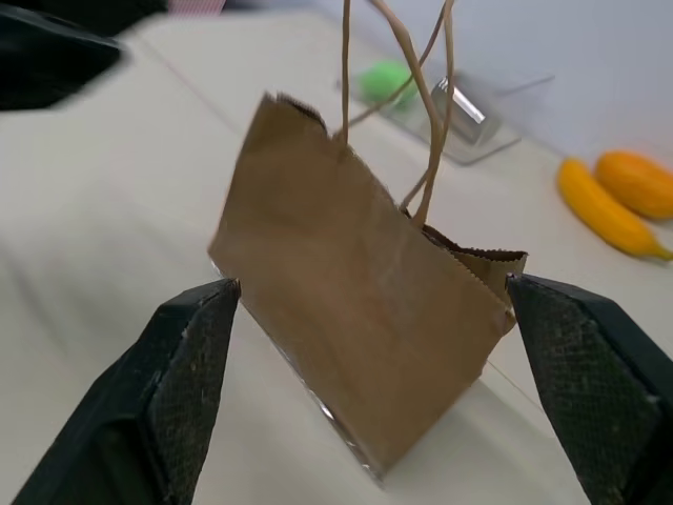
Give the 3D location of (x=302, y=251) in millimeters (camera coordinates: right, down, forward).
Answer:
(-20, -1, 266)

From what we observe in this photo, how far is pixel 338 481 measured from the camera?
228 millimetres

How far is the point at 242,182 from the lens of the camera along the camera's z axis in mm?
285

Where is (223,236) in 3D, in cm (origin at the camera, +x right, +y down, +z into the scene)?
(-8.1, -1.3, 30.5)

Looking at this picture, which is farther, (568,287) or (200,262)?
(200,262)

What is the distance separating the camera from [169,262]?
1.010ft

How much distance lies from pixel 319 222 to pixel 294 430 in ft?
0.409

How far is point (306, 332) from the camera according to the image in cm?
26.4

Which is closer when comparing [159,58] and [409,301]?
[409,301]

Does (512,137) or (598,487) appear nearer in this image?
(598,487)

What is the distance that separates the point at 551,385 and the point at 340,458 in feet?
0.601

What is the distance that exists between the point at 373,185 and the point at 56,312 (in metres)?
0.215

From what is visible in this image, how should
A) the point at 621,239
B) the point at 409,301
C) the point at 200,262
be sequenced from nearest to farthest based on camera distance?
the point at 409,301 < the point at 200,262 < the point at 621,239

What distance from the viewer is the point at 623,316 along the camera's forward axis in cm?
7.1

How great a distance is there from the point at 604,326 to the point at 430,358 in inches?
6.07

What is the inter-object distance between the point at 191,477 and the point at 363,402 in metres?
0.180

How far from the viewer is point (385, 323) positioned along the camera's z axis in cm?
23.1

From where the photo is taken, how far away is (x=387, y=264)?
226mm

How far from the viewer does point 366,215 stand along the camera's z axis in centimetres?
23.4

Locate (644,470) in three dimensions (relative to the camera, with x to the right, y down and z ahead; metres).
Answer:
(0.046, 0.032, 0.061)

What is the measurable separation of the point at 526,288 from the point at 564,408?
2.7cm

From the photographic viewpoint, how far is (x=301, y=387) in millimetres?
262

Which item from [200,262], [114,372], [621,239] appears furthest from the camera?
[621,239]
